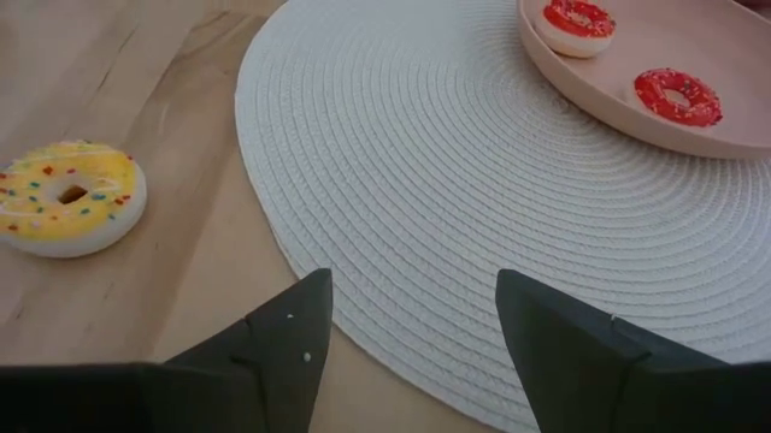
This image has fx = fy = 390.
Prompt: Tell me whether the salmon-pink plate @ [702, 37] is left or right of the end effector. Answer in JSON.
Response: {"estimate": "right"}

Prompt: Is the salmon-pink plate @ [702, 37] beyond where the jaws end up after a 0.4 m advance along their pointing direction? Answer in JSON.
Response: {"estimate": false}

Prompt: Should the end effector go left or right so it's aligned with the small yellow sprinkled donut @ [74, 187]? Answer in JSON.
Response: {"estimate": "left"}

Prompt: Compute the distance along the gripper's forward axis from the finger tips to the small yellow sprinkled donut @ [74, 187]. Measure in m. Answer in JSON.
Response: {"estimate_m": 0.045}

